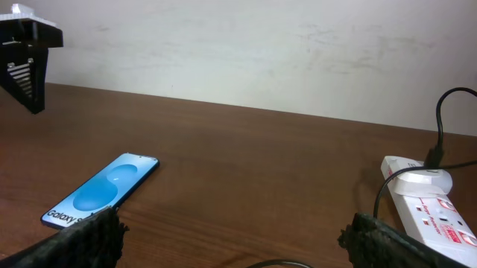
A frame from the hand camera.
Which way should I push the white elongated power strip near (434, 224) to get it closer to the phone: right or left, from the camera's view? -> left
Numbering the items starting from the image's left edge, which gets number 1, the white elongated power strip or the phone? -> the phone
